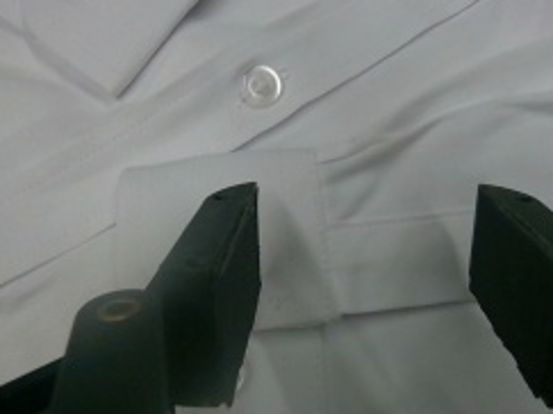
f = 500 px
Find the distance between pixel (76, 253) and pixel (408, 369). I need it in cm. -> 8.6cm
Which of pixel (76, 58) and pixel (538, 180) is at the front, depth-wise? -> Pixel (538, 180)
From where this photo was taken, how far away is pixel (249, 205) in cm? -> 9.3cm
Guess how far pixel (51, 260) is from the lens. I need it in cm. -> 13.2cm
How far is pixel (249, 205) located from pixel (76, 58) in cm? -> 8.9cm
